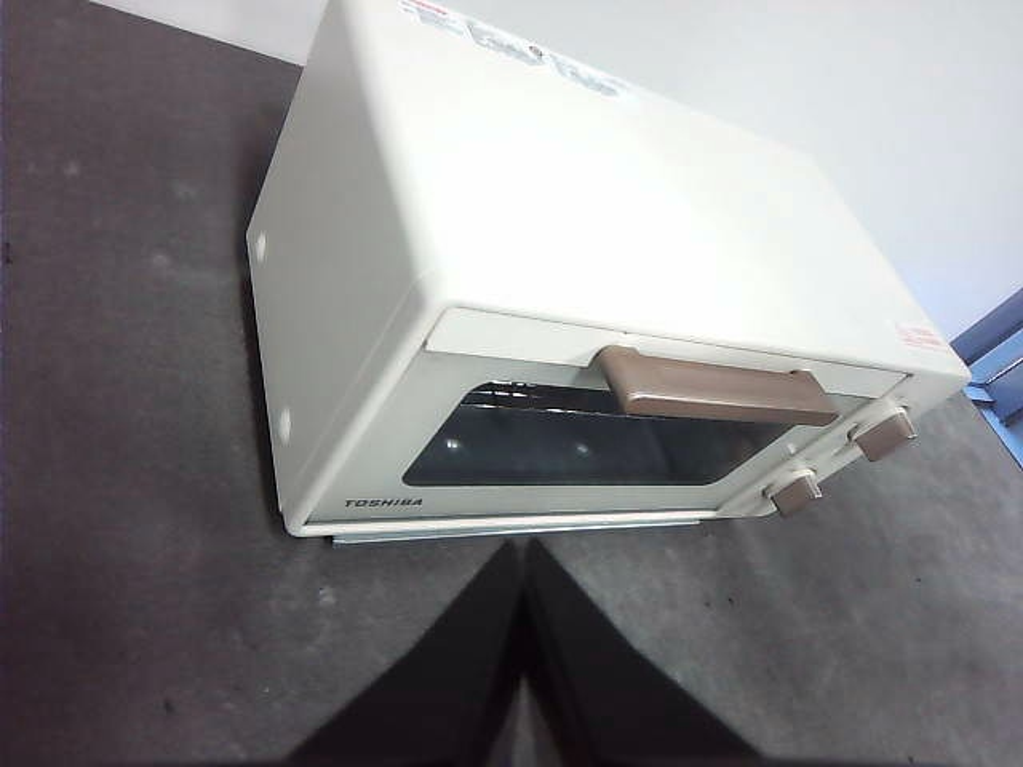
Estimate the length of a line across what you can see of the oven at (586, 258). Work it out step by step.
Actual size ≈ 38.7 cm
Opposite edges: (251, 276), (871, 244)
Apparent size = √((871 − 251)² + (276 − 244)²) = 621 px
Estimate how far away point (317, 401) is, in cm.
31.6
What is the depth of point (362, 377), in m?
0.28
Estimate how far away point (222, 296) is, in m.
0.45
